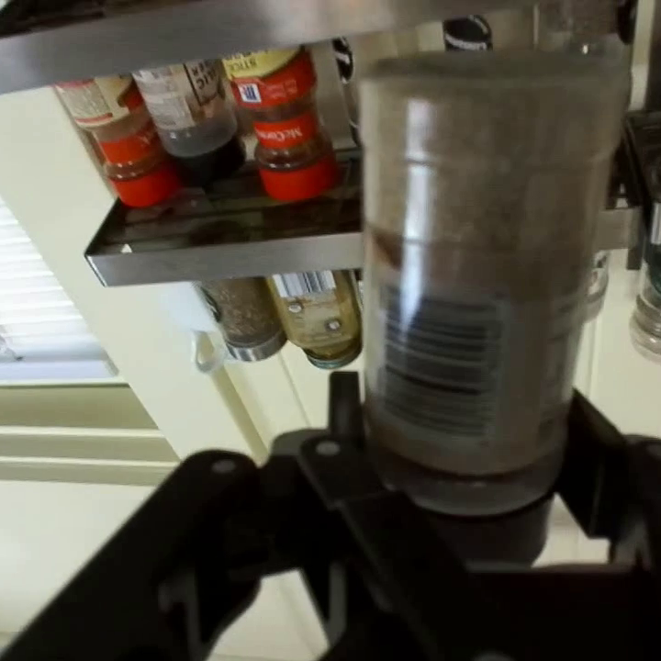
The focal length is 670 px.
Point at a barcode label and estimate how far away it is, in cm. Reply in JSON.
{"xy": [305, 283], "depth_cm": 39.9}
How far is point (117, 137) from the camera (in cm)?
38.4
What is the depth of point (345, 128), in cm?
38.1
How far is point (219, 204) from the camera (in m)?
0.41
